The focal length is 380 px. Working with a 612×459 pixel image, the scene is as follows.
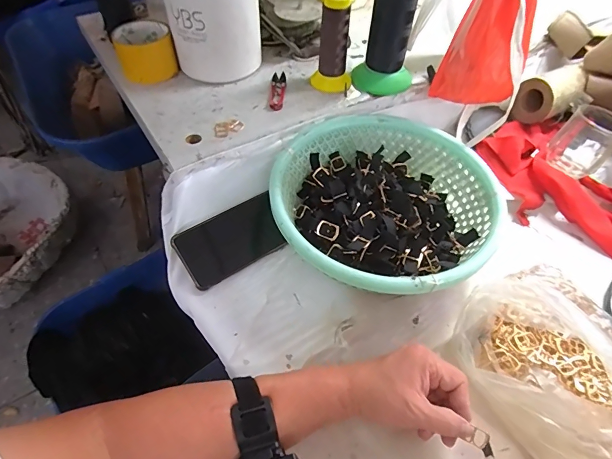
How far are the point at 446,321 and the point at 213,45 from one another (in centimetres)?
49.9

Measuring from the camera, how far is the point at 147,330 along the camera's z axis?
1048 mm

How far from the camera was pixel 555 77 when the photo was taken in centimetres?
63.6

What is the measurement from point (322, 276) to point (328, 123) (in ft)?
0.694

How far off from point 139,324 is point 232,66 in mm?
766

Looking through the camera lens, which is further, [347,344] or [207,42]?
[207,42]

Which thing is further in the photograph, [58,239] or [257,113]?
[58,239]

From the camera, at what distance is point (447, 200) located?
0.535 metres

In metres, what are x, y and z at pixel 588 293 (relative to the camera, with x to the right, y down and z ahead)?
(0.352, 0.081, 0.474)

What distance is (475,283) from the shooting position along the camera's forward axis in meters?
0.481

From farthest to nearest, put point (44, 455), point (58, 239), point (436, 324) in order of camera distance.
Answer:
point (58, 239) > point (436, 324) > point (44, 455)

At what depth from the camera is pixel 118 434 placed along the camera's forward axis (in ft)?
0.961

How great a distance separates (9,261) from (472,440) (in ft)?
5.113

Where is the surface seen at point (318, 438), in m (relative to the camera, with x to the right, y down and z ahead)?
(0.013, 0.209, 0.363)

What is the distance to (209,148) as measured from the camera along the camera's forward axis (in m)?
0.501

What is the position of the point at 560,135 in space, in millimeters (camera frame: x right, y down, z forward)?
(383, -138, 592)

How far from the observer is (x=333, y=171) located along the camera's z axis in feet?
1.772

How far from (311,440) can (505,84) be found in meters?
0.504

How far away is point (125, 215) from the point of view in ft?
5.983

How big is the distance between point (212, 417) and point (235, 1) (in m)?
0.513

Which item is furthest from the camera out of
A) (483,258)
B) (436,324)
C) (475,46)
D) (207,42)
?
(207,42)

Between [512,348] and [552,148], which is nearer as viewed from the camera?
[512,348]

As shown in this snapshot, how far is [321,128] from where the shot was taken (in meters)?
0.534
